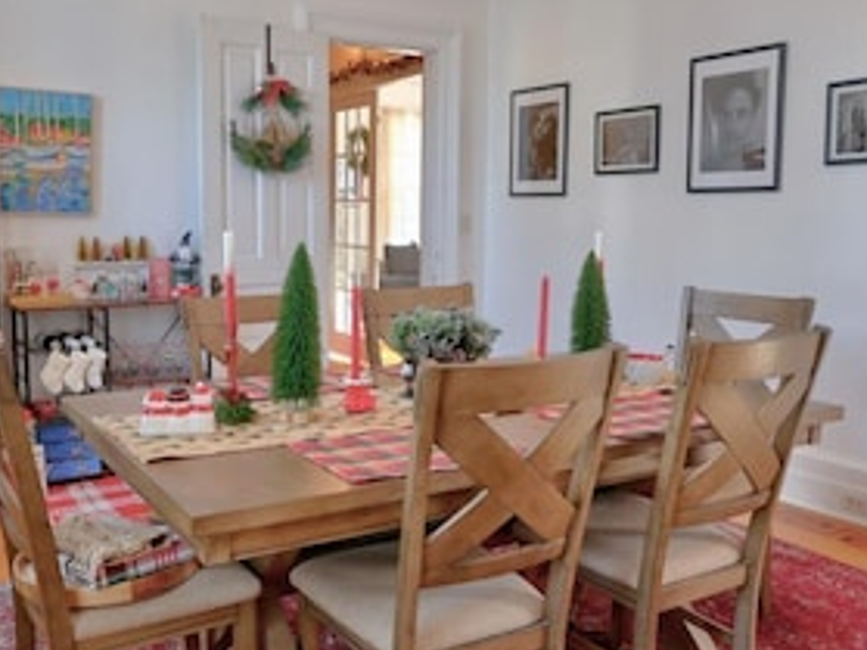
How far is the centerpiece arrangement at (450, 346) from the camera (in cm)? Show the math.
Edges: (403, 376), (497, 329)
True size: about 27.7 cm
Apparent size = sqrt((497 - 403)^2 + (376 - 329)^2) = 105 px
Focal length: about 850 px
Depth = focal length * true size / apparent size = 850 * 27.7 / 105 = 224.2 cm
